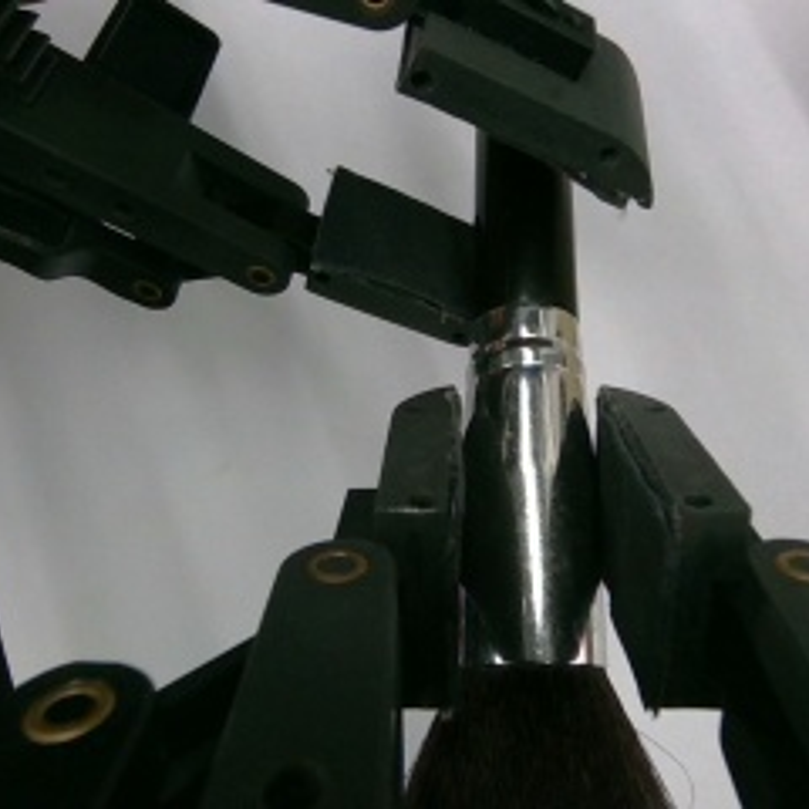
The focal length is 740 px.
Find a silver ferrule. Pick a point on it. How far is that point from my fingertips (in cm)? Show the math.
Where the fingertips would meet: at (521, 446), depth ≈ 11.2 cm
Silver ferrule: at (530, 547), depth ≈ 8.0 cm
Ahead = object depth - fingertip depth = 8.0 - 11.2 = -3.2 cm
Right of the fingertips ≈ -0.1 cm
Down from the fingertips ≈ 0.9 cm
Total distance = √(ahead² + right² + down²) = √((-3.2)² + (-0.1)² + 0.9²) = 3.3 cm
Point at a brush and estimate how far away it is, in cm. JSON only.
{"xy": [530, 746], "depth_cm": 6.9}
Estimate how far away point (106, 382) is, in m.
0.212
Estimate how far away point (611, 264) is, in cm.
21.3
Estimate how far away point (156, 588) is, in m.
0.200
